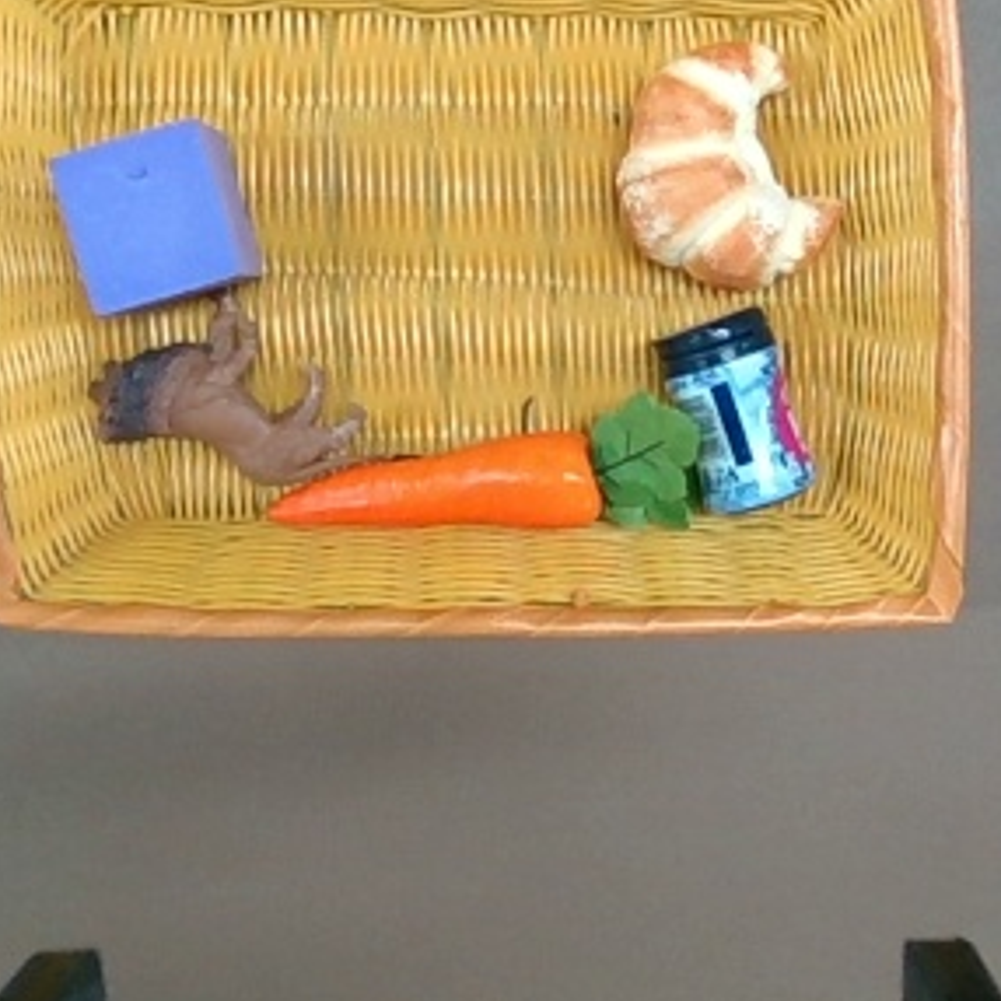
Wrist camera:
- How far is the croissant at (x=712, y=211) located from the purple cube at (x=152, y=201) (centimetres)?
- ~21.4 cm.
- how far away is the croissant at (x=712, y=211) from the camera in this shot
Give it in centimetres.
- ~53.5 cm.
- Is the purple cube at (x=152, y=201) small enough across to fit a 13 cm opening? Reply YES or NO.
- YES.
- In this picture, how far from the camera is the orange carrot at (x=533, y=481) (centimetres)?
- ~55.7 cm.
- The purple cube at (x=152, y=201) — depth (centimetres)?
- ~50.8 cm.
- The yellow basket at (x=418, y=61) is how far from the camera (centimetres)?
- ~55.9 cm.
